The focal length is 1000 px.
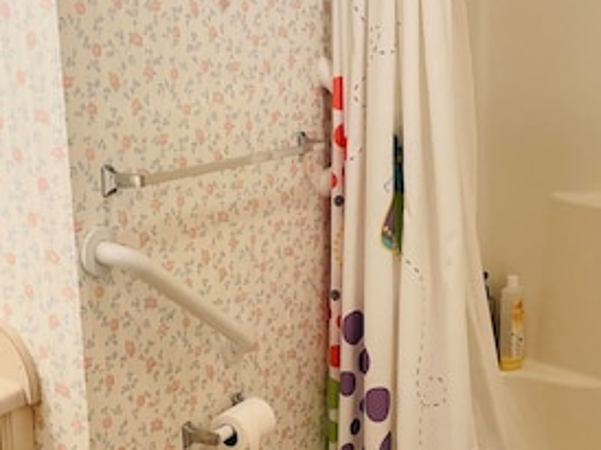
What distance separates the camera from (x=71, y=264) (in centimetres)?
153

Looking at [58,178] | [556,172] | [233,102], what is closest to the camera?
[58,178]

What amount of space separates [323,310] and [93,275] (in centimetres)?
74

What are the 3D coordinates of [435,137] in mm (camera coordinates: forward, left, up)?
(1988, -268, 174)

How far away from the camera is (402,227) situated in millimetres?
2017

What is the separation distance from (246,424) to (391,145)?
0.62 m

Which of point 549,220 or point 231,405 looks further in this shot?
point 549,220

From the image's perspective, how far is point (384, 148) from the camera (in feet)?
6.51

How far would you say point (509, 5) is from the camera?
2724 millimetres

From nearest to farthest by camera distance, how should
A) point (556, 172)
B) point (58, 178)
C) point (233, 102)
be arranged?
point (58, 178) → point (233, 102) → point (556, 172)

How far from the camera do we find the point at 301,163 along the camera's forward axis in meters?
2.06

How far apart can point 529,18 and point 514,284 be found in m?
0.71

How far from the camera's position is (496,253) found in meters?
2.82

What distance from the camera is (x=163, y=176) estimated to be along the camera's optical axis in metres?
1.63

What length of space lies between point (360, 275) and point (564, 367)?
91cm

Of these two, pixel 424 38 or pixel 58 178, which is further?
pixel 424 38

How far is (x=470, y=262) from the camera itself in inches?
81.7

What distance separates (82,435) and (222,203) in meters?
0.50

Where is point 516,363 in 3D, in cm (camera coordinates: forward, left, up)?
(273, -59, -38)

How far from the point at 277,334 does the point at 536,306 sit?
39.7 inches

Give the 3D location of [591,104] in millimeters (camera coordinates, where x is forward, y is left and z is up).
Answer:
(2650, -768, 318)

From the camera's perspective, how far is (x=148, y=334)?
1.68 metres

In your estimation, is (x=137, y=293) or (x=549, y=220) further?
(x=549, y=220)
